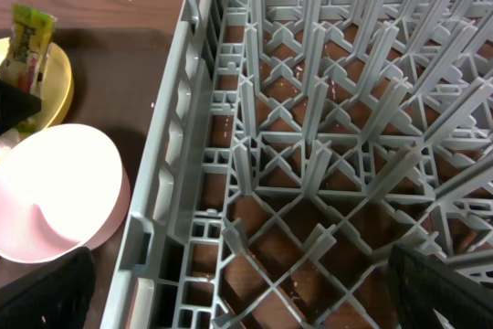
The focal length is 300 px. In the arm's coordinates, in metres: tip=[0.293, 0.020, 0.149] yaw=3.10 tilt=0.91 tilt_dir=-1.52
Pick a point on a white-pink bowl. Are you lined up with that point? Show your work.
White-pink bowl: pixel (56, 200)
Going straight down, the gripper lands at: (256, 297)
Gap right in the picture ~ -0.189 m
Gap up in the picture ~ 0.083 m
Picture right, in the arm's axes = (cos(yaw), sin(yaw)) = (cos(3.10), sin(3.10)) = (-0.999, 0.042)
Picture up, in the arm's axes = (-sin(yaw), cos(yaw)) = (-0.042, -0.999)
Move = gap right * picture right + gap up * picture up = -0.189 * (-0.999, 0.042) + 0.083 * (-0.042, -0.999) = (0.185, -0.091) m
Target = tip + move = (0.293, 0.020) + (0.185, -0.091) = (0.478, -0.071) m
Length of the move = sqrt(0.185**2 + (-0.091)**2) = 0.206 m
Lined up (within 0.02 m)? 0.206 >= 0.02, so no
